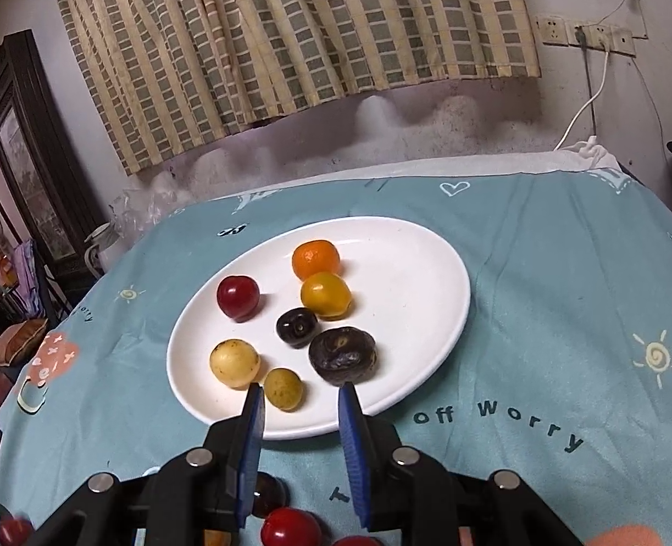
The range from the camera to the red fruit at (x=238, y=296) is 30 cm.
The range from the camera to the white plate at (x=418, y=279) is 29 cm.
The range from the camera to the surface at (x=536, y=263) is 26 cm.
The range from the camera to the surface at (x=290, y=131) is 103 cm.
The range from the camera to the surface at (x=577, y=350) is 18 cm.
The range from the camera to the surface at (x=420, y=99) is 87 cm.
